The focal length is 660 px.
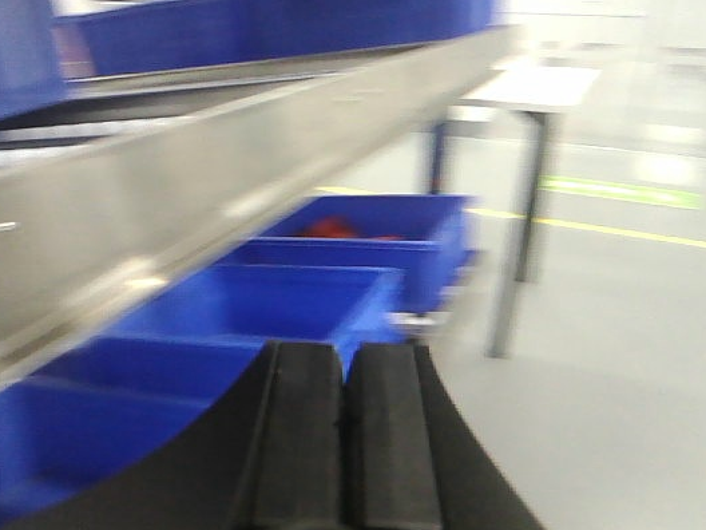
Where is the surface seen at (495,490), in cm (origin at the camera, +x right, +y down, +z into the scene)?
(1.7, 2.8, 8.3)

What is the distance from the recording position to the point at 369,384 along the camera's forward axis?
0.105 meters

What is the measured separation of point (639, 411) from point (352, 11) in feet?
4.161

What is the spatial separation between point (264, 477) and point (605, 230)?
307.8cm

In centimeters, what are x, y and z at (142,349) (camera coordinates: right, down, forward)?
(-32.2, 13.0, 100.6)

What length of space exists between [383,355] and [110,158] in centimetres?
31.2

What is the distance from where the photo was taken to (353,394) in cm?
10.4

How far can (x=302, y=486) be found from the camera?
7.7 centimetres

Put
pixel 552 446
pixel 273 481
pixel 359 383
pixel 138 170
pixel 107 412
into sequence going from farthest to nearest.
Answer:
1. pixel 552 446
2. pixel 107 412
3. pixel 138 170
4. pixel 359 383
5. pixel 273 481

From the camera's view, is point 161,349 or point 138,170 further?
point 161,349

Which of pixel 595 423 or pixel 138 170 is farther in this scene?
pixel 595 423

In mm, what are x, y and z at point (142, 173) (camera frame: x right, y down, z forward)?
(-131, -57, 405)

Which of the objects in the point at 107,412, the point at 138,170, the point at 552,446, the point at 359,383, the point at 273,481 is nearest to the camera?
the point at 273,481

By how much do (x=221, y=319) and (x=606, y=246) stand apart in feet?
6.408

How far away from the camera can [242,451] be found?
0.082m

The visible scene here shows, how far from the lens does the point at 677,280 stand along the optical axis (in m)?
2.466

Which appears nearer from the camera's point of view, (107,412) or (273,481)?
(273,481)

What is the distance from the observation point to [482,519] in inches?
3.01

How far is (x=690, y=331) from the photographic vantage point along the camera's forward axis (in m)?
2.111

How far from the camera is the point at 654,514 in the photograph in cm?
138.0

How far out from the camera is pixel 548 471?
4.879 feet

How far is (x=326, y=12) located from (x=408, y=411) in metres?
0.984

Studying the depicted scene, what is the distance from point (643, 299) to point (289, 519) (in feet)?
8.066
